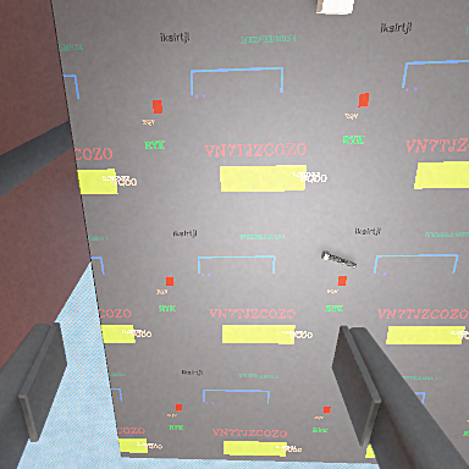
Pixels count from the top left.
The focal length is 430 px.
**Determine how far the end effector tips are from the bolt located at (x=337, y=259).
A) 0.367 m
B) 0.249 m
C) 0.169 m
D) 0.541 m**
A

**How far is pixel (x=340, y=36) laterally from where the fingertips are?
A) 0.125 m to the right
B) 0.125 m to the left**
A

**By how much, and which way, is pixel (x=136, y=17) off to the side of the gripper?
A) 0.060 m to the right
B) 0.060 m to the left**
B

